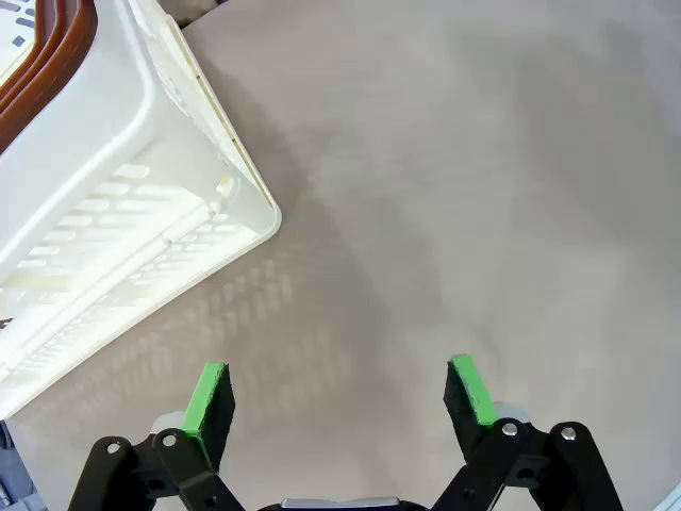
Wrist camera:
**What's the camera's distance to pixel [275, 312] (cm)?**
25.7 centimeters

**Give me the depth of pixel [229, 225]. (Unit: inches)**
8.2 inches

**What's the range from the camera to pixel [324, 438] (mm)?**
244 millimeters

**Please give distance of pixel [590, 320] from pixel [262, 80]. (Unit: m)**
0.307 meters

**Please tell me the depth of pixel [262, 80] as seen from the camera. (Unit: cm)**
28.0 centimeters

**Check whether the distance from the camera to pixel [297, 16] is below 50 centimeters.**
Yes

